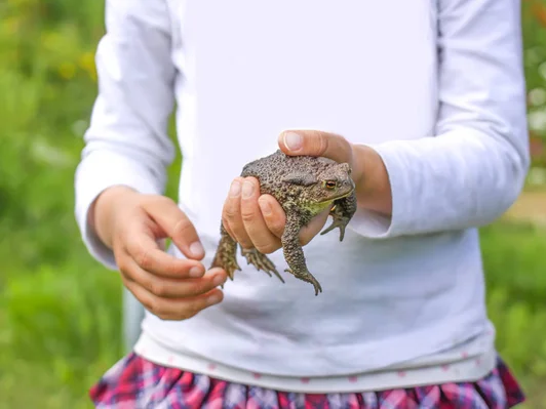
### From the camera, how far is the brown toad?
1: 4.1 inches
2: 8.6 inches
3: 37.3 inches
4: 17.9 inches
3

